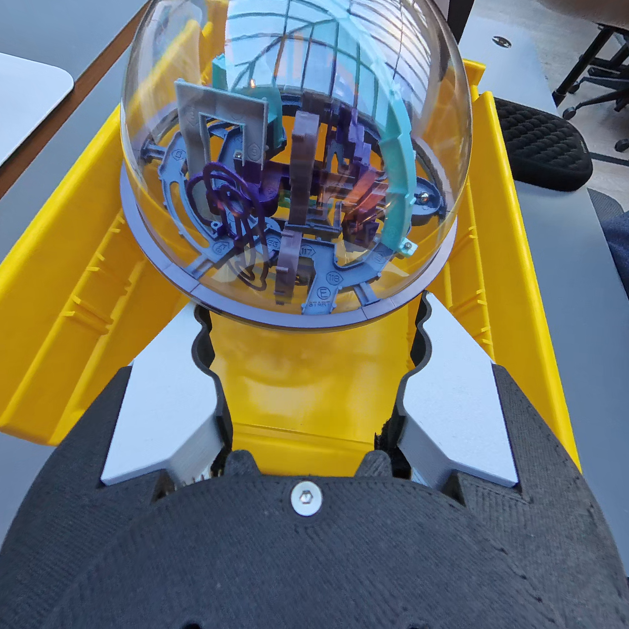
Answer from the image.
Q1. Check which of pixel (467, 500) and pixel (49, 440) is farther from the camera. Use a full sentence.
A1. Seen from the camera, of pixel (467, 500) and pixel (49, 440) the further one is pixel (49, 440).

Q2. How far are pixel (199, 55) and pixel (603, 166) from each other? Use a full sentence.
A2. The actual distance between pixel (199, 55) and pixel (603, 166) is close to 254.6cm.

Q3. Guess how far pixel (199, 55) is from the lens. Use a full sentence.
A3. Measured from the camera, pixel (199, 55) is 8.1cm away.

Q4. What's the range from the camera to pixel (496, 164)? Use a full sentence.
A4. Judging by eye, pixel (496, 164) is 16.3cm from the camera.

Q5. Tell me how far into the scene pixel (603, 166) sits, measured from the camera. Use a full sentence.
A5. Pixel (603, 166) has a depth from the camera of 164.3cm.

Q6. What's the distance to pixel (125, 120) from the camera position? Use a full sentence.
A6. From the viewpoint of this photo, pixel (125, 120) is 9.1cm away.

